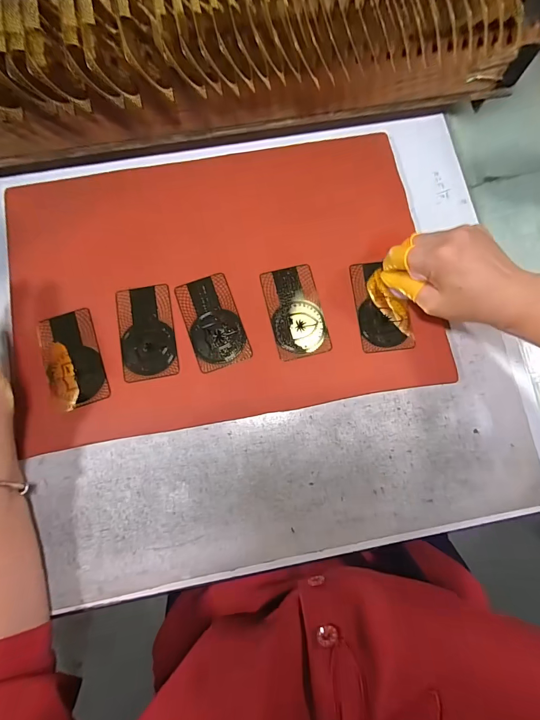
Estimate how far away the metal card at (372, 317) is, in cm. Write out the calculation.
Edges: (372, 262), (388, 351)
True size: about 8.4 cm
Size in the image = sqrt((388 - 372)^2 + (351 - 262)^2) = 90 px
Focal length: about 350 px
Distance = focal length * true size / size in the image = 350 * 8.4 / 90 = 32.7 cm
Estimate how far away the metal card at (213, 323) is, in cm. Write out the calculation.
Edges: (197, 279), (227, 367)
True size: about 8.3 cm
Size in the image = sqrt((227 - 197)^2 + (367 - 279)^2) = 93 px
Distance = focal length * true size / size in the image = 350 * 8.3 / 93 = 31.2 cm
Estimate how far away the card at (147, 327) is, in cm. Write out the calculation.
Edges: (140, 287), (152, 379)
True size: about 8.2 cm
Size in the image = sqrt((152 - 140)^2 + (379 - 287)^2) = 93 px
Distance = focal length * true size / size in the image = 350 * 8.2 / 93 = 30.9 cm
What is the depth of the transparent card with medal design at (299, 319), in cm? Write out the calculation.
Edges: (284, 268), (306, 356)
True size: about 8.3 cm
Size in the image = sqrt((306 - 284)^2 + (356 - 268)^2) = 91 px
Distance = focal length * true size / size in the image = 350 * 8.3 / 91 = 31.9 cm
